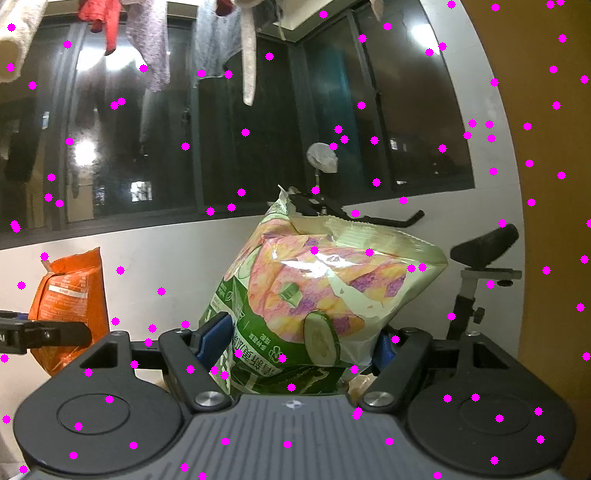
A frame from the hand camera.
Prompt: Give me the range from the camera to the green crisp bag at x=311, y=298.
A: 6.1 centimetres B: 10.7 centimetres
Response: B

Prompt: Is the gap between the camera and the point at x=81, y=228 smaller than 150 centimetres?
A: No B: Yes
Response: B

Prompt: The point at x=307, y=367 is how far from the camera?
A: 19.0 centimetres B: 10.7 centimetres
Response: B

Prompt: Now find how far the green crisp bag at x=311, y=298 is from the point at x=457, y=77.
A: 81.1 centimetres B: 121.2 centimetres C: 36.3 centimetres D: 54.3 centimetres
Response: B

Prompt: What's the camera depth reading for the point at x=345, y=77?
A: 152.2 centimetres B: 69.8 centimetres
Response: A

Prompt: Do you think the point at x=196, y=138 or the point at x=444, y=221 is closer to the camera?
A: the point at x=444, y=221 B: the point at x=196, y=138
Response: A

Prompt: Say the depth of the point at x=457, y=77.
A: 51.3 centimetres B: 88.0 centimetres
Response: B

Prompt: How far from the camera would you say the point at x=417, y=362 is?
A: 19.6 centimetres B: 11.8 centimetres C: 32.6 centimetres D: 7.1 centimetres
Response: D

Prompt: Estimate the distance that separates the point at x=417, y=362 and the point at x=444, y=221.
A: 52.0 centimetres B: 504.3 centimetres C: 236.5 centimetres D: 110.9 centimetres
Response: D

